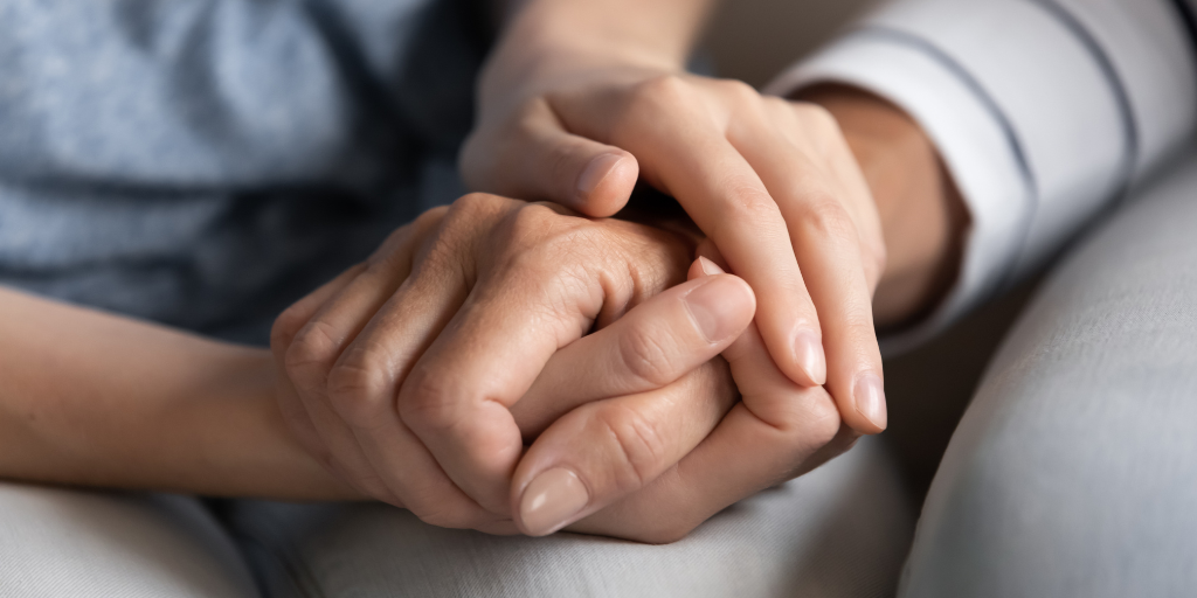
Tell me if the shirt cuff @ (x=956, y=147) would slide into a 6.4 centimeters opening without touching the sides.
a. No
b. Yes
a.
